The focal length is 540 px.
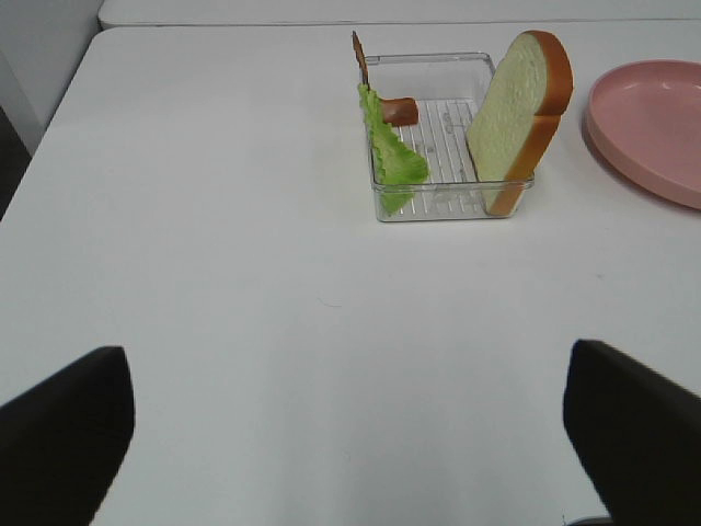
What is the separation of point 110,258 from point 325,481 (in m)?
0.252

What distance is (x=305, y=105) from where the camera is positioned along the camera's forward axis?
579 millimetres

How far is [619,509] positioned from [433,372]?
28.4cm

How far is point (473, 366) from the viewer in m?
0.386

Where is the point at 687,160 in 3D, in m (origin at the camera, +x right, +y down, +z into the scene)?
(0.321, -0.074, 0.517)

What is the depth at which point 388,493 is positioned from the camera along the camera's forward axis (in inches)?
13.04

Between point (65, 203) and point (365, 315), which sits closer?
point (365, 315)

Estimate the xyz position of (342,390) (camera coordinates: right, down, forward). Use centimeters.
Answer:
(-0.4, 10.5, 37.4)

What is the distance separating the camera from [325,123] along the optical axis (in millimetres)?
561

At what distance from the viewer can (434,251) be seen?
45.4 cm

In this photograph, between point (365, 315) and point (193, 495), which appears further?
point (365, 315)

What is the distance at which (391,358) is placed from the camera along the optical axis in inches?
15.33

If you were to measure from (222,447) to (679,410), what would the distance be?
1.027 ft

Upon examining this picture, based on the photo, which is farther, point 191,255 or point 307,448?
point 191,255

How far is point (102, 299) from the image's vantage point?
1.382 feet

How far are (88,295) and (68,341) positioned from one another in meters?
0.040

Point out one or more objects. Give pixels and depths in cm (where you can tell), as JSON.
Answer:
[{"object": "clear plastic tray", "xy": [439, 207]}, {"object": "brown bacon strip", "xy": [397, 109], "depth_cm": 56.3}, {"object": "green lettuce leaf", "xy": [392, 153], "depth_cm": 50.3}]

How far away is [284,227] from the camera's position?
470 millimetres
